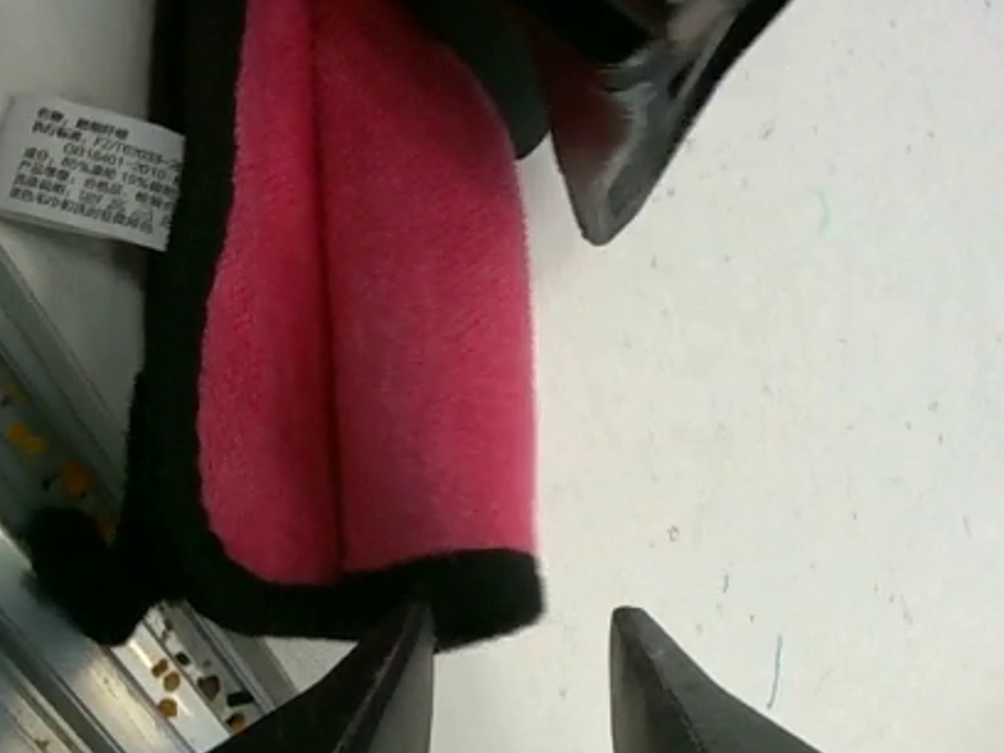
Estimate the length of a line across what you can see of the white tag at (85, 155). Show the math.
Real size ≈ 2.2 cm
Edges: (69, 230), (97, 108)
Size in the image = √((97 − 69)² + (230 − 108)²) = 125 px
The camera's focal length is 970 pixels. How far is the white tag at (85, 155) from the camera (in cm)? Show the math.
Distance = focal length × real size ÷ size in the image = 970 × 2.2 ÷ 125 = 17.1 cm
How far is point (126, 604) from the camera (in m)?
0.17
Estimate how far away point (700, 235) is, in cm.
27.2
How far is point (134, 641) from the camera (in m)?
0.18
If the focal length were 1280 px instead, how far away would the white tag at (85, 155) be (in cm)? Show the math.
Distance = focal length × real size ÷ size in the image = 1280 × 2.2 ÷ 125 = 22.5 cm
